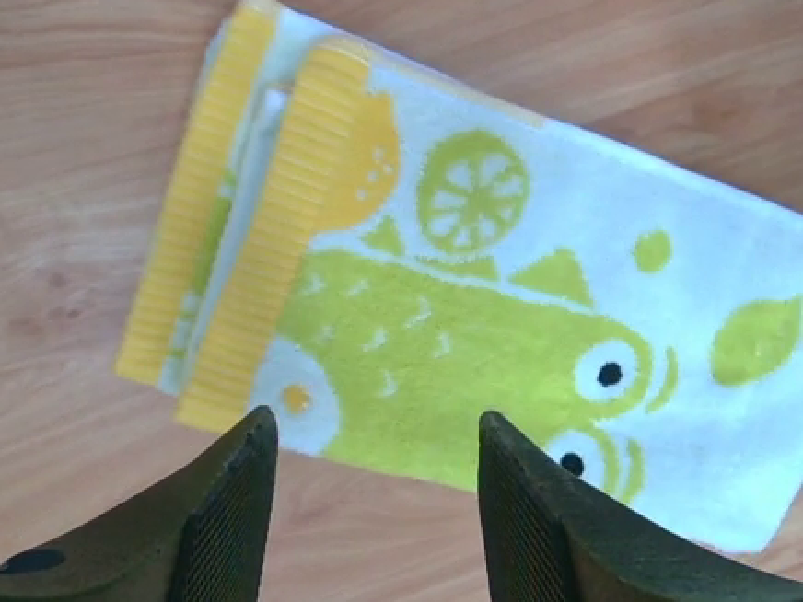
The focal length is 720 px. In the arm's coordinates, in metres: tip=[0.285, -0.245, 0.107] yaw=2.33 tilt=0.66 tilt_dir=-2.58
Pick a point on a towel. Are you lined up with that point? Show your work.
Towel: pixel (398, 254)
Spot straight below the gripper: (339, 346)
Offset right in the image ≈ 0.018 m
Offset up in the image ≈ 0.028 m
Image right, in the arm's axes = (cos(yaw), sin(yaw)) = (cos(2.33), sin(2.33)) = (-0.688, 0.725)
Image up, in the arm's axes = (-sin(yaw), cos(yaw)) = (-0.725, -0.688)
Move = offset right × image right + offset up × image up = 0.018 × (-0.688, 0.725) + 0.028 × (-0.725, -0.688) = (-0.033, -0.006) m
Goal = tip + move = (0.285, -0.245) + (-0.033, -0.006) = (0.252, -0.251) m
Length of the move = √((-0.033)² + (-0.006)²) = 0.034 m
Lined up (within 0.02 m)? 0.034 ≥ 0.02, so no
